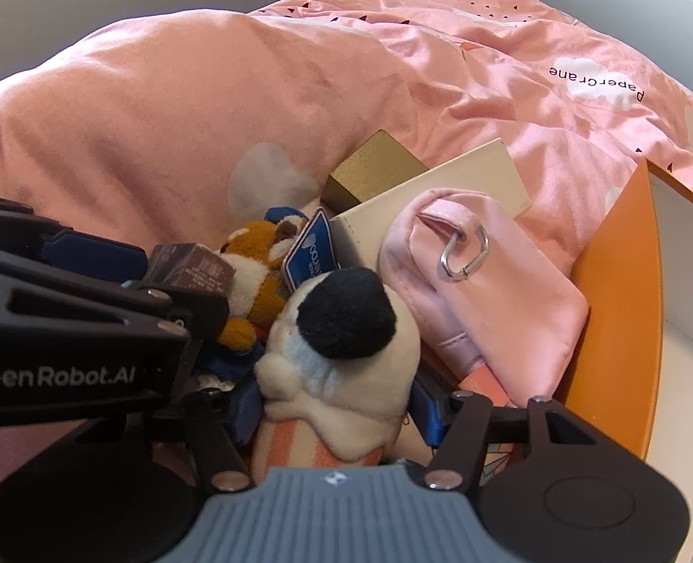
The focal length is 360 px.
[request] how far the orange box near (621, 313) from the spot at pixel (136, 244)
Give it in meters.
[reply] 0.243 m
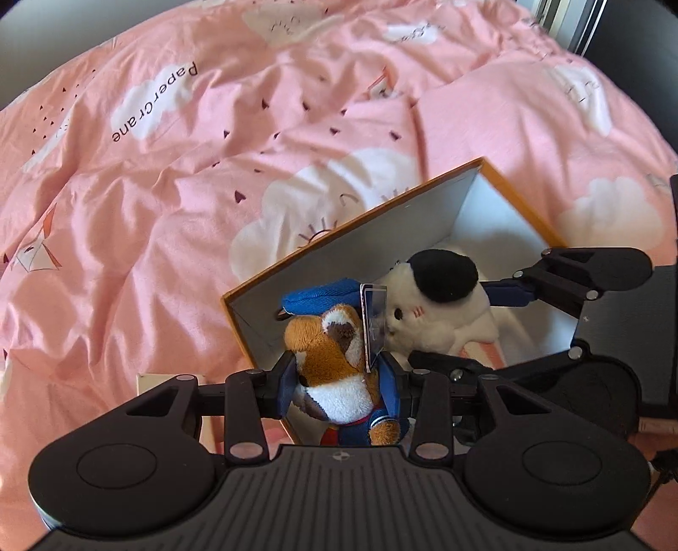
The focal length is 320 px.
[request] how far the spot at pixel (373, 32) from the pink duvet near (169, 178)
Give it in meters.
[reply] 0.502 m
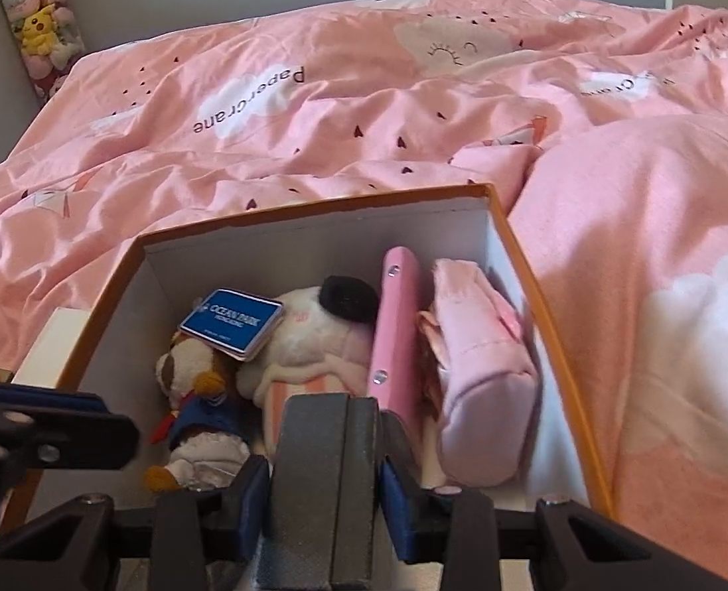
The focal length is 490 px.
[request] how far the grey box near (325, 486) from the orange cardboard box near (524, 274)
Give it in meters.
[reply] 0.137 m
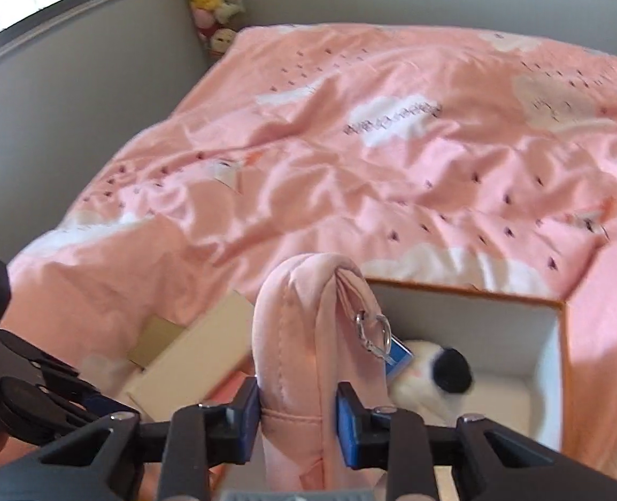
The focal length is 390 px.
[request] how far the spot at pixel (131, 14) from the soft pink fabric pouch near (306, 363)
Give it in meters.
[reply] 1.952 m
